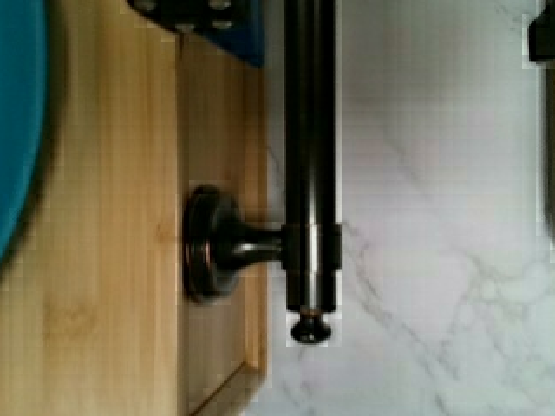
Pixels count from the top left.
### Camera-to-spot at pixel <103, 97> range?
19.1 centimetres.

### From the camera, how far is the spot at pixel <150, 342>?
18.8 centimetres.

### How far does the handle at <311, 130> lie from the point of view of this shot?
21.6 centimetres.

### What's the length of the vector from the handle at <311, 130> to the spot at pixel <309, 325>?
7.8 centimetres.

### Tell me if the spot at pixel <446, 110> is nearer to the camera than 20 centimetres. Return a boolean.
False

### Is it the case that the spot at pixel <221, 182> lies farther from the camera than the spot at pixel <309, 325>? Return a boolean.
True

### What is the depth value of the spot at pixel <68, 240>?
19.5 centimetres.

